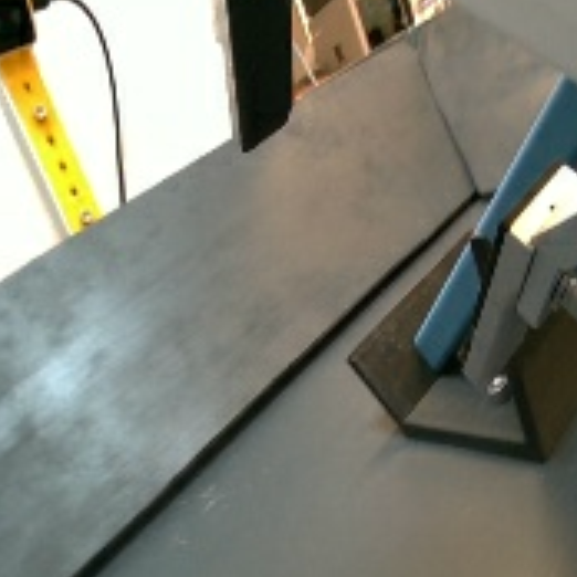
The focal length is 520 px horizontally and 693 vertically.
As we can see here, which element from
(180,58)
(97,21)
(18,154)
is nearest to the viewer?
(18,154)

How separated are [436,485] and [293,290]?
23.7 cm

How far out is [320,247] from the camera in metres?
0.471

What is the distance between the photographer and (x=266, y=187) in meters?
0.506

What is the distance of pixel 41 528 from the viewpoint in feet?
1.074

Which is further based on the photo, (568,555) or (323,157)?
(323,157)

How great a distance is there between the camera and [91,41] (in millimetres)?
567

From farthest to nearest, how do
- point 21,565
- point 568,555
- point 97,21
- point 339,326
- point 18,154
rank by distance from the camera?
point 97,21 → point 18,154 → point 339,326 → point 21,565 → point 568,555

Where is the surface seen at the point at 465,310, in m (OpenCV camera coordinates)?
(0.088, 0.008, 0.251)

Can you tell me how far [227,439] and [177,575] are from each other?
0.108m

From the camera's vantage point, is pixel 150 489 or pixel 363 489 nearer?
pixel 363 489

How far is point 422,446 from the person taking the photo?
25.0cm

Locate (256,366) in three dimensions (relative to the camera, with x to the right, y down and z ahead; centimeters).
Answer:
(-2.3, 4.5, 39.8)

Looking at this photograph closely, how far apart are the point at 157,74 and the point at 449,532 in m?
0.526

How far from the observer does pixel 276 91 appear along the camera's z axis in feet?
0.697

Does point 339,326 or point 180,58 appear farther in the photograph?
point 180,58

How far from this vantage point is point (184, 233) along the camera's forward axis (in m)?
0.466

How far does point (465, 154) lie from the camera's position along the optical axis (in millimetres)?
546

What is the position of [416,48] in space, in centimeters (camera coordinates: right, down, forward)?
(16.4, -23.1, 66.7)

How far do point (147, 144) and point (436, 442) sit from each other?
1.489ft

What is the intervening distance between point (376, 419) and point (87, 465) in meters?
0.195

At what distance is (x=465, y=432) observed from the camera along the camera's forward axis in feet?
0.743

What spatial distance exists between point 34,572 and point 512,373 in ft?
0.939
